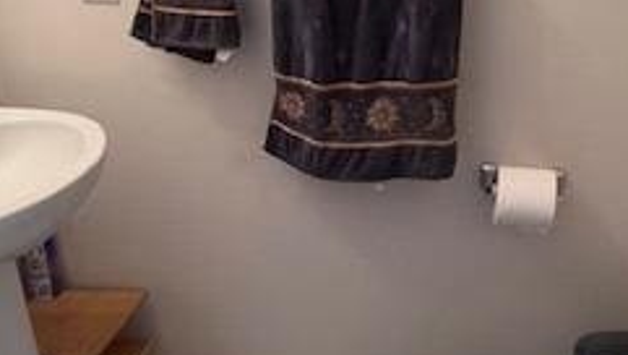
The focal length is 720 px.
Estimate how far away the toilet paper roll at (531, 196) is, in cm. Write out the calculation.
Endpoints: (491, 194), (561, 194)
Actual size ≈ 13.8 cm
Size in pixels = 561 − 491 = 70 px
Depth = focal length × actual size / size in pixels = 720 × 13.8 / 70 = 141.9 cm
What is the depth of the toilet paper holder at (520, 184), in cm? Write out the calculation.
Endpoints: (477, 181), (563, 187)
Actual size ≈ 18.1 cm
Size in pixels = √((563 − 477)² + (187 − 181)²) = 86 px
Depth = focal length × actual size / size in pixels = 720 × 18.1 / 86 = 151.5 cm
